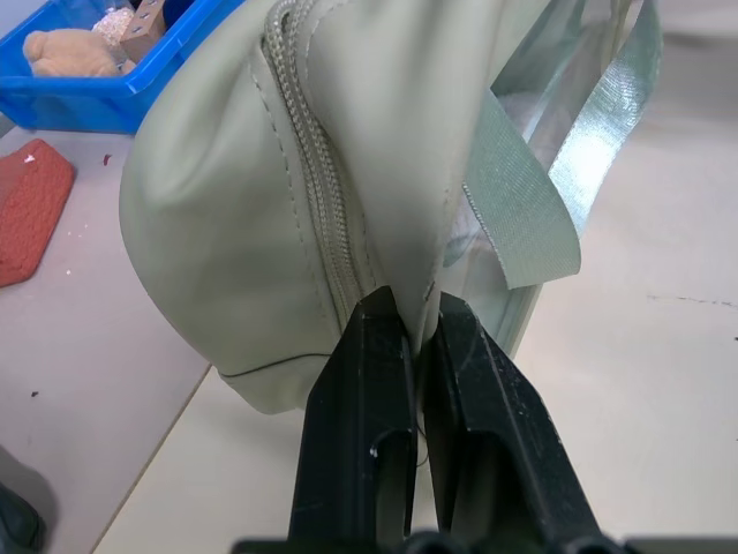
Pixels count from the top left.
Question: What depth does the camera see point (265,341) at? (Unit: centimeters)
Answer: Roughly 12.2 centimeters.

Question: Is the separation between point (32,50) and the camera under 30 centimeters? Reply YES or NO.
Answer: NO.

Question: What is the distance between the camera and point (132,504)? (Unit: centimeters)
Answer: Roughly 21.4 centimeters.

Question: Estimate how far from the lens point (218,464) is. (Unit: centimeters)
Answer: Roughly 21.3 centimeters.

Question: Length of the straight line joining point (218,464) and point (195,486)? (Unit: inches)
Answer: Roughly 0.5 inches.

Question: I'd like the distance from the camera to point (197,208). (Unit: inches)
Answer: Roughly 3.7 inches.

